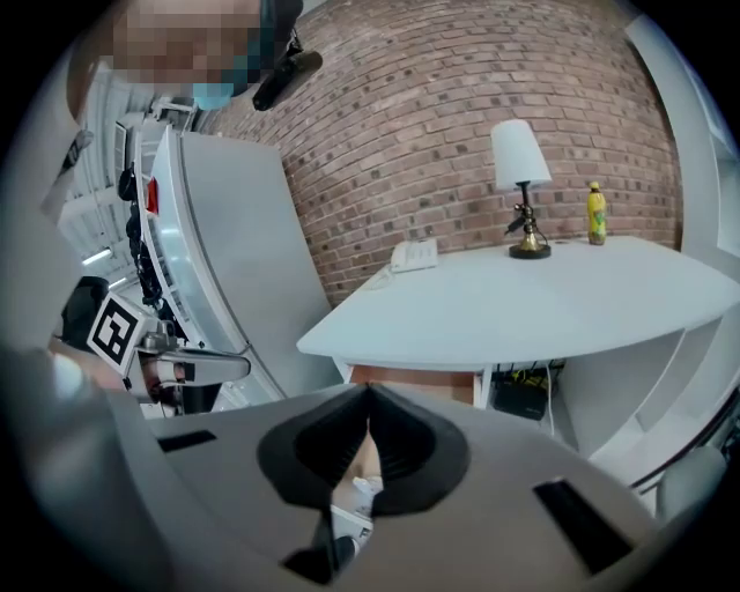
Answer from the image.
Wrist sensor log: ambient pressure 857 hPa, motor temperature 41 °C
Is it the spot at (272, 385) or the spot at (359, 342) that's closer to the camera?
spot at (359, 342)

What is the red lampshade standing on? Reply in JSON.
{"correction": "The lampshade is white, not red.", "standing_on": "a dark and brass-coloured base"}

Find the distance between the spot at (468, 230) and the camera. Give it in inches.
25.5

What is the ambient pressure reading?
857 hPa

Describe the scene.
A wide-angle camera on a gripper looks toward a white desk against a brick wall, with a lamp, a telephone and a yellow bottle on top. A tall pale cabinet or partition stands to the left. Part of a person, with the face pixelated, is visible at the upper left.

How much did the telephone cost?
Can't tell from the photo.

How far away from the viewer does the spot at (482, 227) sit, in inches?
24.4

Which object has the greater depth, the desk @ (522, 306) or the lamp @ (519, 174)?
lamp

